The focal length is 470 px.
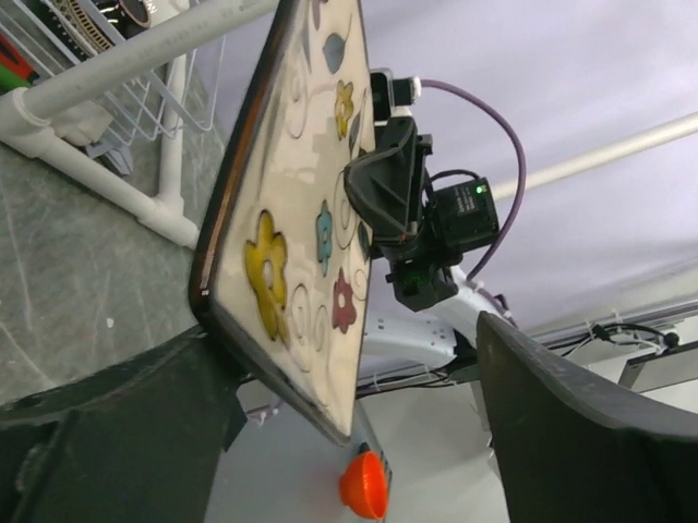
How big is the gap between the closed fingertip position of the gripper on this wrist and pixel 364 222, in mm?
177

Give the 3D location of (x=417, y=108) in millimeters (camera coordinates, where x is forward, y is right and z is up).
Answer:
(784, 115, 257)

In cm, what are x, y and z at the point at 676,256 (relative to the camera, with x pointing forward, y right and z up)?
(85.8, 63.1, 1.0)

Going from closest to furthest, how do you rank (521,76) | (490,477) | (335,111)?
(335,111)
(521,76)
(490,477)

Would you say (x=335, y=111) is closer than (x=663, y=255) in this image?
Yes

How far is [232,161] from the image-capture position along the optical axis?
11.8cm

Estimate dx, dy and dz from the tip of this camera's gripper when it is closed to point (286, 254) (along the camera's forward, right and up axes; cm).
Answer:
(0.5, -2.4, 2.1)

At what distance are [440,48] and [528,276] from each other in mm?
452

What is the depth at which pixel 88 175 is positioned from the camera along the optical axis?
47.5cm

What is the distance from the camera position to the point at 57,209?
18.04 inches

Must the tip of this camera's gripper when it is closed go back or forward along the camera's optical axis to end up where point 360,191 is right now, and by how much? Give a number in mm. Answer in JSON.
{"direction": "forward", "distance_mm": 138}

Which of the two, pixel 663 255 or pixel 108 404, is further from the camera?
pixel 663 255

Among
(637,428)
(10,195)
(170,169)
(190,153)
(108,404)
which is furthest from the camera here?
(190,153)

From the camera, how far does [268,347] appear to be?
5.32 inches

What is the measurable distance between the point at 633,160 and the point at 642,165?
0.84 inches

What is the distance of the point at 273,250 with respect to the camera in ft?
0.463

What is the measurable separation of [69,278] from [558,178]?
575mm

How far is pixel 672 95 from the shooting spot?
0.739 m

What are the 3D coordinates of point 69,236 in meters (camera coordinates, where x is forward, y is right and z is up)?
(0.462, -0.265, 0.023)

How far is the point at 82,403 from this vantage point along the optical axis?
0.253 feet

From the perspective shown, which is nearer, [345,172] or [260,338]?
[260,338]

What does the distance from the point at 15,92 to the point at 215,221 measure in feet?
1.285

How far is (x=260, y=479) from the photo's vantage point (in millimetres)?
619

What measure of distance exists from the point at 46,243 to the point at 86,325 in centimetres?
8.1

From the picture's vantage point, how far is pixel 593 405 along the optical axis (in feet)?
0.238

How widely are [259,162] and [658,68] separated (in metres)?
0.847

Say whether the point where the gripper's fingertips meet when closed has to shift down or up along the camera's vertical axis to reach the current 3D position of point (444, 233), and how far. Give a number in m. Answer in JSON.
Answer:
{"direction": "up", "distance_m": 0.044}
